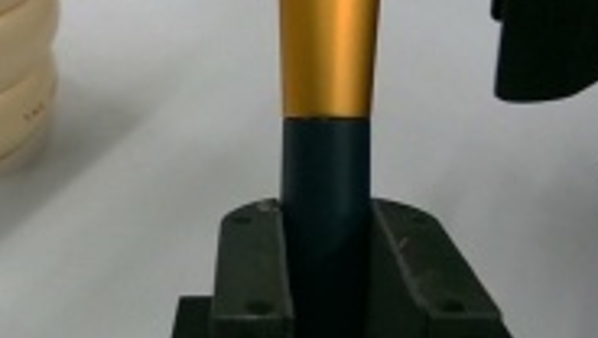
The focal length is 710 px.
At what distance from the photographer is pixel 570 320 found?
0.30m

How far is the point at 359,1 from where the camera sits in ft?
0.28

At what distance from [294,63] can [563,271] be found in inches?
10.55

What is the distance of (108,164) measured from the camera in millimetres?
291

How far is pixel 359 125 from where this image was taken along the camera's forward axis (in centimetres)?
8.8

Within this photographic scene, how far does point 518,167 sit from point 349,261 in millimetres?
297

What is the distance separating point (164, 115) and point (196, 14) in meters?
0.09

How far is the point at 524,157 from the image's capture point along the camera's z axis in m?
0.38

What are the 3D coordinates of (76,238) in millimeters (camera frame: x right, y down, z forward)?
(-83, 26, 259)

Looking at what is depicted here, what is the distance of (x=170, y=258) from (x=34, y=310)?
54mm

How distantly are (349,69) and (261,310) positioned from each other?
0.106 feet

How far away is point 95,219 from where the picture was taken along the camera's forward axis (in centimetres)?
26.7

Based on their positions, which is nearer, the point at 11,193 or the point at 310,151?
the point at 310,151

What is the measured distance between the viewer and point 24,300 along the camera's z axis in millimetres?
234

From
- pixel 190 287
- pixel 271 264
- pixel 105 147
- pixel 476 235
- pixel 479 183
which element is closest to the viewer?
pixel 271 264

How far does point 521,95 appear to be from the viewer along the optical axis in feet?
0.39

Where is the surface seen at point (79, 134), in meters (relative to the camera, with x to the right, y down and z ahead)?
(-0.094, -0.014, 0.298)

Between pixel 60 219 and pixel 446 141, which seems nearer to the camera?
pixel 60 219

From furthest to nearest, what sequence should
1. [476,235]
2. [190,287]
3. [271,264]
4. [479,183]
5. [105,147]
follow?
[479,183], [476,235], [105,147], [190,287], [271,264]

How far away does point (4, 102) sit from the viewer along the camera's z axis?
0.834 ft

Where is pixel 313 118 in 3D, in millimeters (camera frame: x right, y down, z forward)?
(2, -6, 87)

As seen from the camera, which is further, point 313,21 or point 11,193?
point 11,193

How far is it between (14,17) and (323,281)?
190 mm
